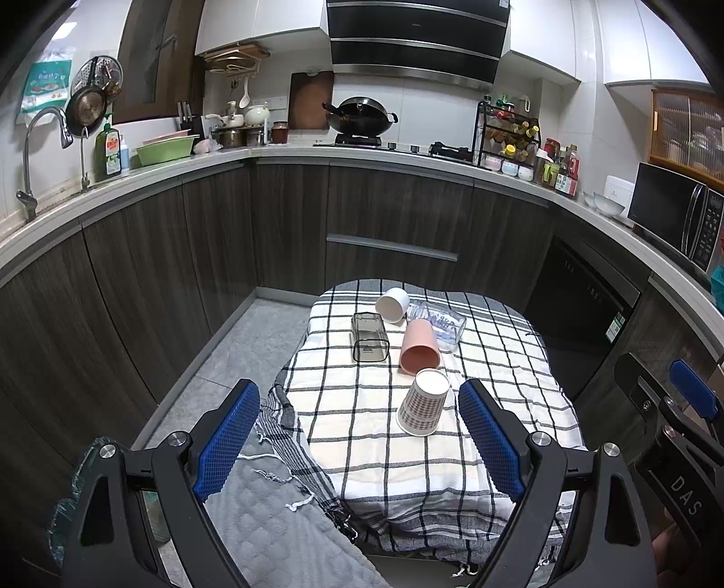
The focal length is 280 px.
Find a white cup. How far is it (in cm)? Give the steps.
Pixel: (393, 303)
Edge pixels: (383, 294), (404, 316)
Size in pixels = √((404 − 383)² + (316 − 294)²) = 30 px
Real size ≈ 6.7 cm
Distance = focal length × real size ÷ size in pixels = 280 × 6.7 ÷ 30 = 62.5 cm
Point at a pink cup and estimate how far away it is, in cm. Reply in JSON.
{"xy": [418, 354], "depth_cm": 51.0}
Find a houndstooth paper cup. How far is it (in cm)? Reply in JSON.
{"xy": [421, 409], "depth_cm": 37.8}
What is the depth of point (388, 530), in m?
0.348
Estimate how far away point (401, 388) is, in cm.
48.5
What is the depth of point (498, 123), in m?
1.088
